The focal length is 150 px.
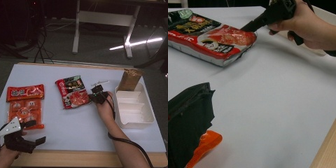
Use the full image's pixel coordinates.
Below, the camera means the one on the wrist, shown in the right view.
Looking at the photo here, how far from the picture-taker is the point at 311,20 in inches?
11.58

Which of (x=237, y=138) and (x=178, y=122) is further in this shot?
(x=237, y=138)

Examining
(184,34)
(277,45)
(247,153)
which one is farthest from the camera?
(277,45)

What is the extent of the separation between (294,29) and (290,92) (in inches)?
5.62

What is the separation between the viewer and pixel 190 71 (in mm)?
256

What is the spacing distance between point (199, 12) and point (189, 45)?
0.24m

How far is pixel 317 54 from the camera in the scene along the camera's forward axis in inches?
15.91

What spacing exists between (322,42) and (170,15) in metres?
0.33

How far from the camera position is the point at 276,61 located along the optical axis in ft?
1.09

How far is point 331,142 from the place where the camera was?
0.21 meters

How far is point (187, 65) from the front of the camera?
0.27 metres

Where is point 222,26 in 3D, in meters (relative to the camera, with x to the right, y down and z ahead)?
(-0.062, -0.124, 0.341)

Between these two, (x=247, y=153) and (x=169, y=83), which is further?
(x=169, y=83)

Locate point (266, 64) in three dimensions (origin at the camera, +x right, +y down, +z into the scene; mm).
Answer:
(31, -40, 314)

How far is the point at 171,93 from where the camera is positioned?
0.21 metres

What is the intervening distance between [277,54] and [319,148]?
23.6 cm

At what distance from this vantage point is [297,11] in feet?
1.00
